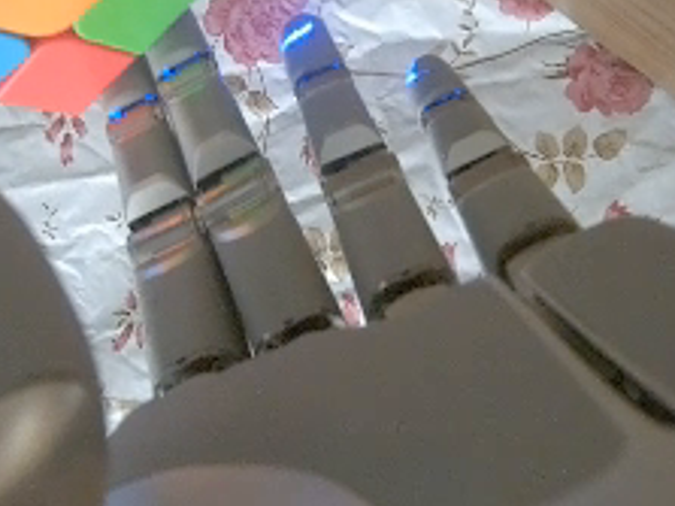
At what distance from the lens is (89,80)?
15.1 centimetres

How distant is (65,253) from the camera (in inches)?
21.96

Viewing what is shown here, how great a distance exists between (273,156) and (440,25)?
161 millimetres

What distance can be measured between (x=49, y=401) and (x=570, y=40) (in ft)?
1.733

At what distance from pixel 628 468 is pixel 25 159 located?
0.586m

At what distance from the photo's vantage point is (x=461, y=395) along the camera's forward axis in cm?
6.9

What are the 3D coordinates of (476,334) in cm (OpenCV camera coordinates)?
(1.4, 0.8, 7.5)

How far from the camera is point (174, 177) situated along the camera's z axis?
14.3 cm

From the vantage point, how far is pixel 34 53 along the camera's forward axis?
134 mm

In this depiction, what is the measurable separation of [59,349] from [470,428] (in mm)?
37

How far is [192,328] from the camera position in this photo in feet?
0.402

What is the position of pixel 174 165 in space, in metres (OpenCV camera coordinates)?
(-0.036, -0.018, 0.144)

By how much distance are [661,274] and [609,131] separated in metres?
0.460

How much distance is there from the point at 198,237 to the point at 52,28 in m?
0.049

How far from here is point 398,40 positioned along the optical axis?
0.525 meters

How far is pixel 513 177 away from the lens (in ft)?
0.425

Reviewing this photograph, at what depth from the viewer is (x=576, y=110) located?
1.651 ft

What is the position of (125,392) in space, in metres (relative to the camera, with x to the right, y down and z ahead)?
(-0.169, 0.099, 0.537)
